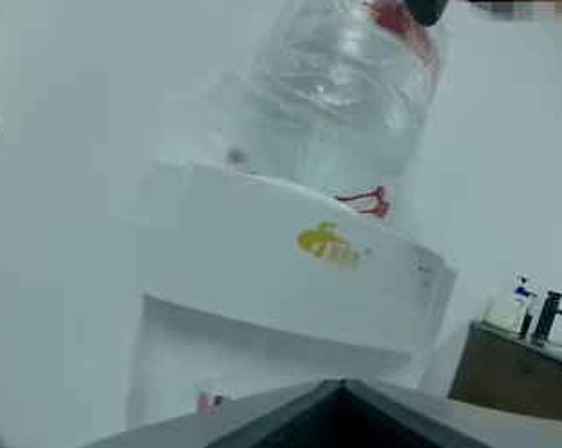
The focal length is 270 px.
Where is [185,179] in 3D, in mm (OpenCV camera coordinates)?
(-67, -31, 192)

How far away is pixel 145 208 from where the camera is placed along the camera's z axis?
0.189 m

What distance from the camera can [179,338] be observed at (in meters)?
0.205

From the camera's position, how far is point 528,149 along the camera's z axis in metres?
0.640

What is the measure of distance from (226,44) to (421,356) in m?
0.581

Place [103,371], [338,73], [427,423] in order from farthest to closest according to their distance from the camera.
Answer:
[338,73] → [103,371] → [427,423]

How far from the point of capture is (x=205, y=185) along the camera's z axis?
19.4 centimetres

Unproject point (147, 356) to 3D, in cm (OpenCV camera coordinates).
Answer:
(-10.9, 10.1, 19.7)

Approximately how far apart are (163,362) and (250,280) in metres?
0.101

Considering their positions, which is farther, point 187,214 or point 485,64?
point 485,64

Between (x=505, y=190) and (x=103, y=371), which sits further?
(x=505, y=190)

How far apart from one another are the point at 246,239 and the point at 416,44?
292mm

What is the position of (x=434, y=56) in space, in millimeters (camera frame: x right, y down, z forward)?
(183, -220, 287)

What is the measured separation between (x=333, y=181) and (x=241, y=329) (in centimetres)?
17.9

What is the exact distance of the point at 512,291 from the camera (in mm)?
627

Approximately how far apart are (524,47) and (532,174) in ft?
1.520

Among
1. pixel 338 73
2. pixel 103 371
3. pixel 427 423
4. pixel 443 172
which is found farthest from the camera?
pixel 443 172

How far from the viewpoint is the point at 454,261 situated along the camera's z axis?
1.937 ft

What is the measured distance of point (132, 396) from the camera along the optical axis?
0.192 meters

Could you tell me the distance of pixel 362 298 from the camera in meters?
0.211

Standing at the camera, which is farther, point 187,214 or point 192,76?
point 192,76

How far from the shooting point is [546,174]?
66.8 cm

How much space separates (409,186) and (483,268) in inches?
13.77
